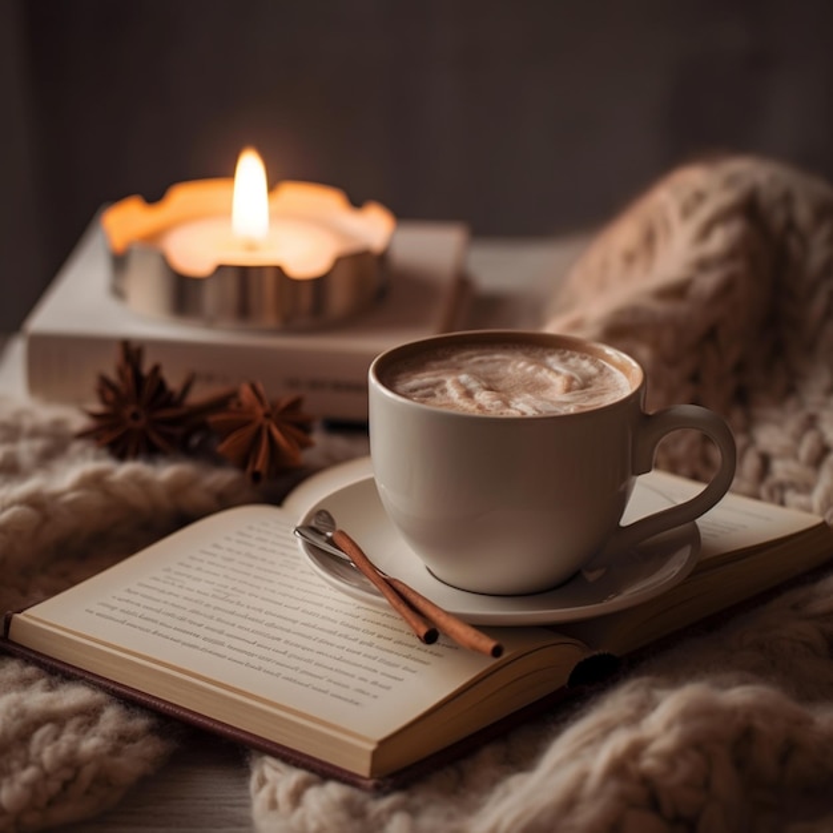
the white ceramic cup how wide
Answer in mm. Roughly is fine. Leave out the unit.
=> 104
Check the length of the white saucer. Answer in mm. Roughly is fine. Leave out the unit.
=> 122
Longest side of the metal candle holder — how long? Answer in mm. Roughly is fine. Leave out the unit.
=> 112
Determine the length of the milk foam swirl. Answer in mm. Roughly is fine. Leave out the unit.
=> 74
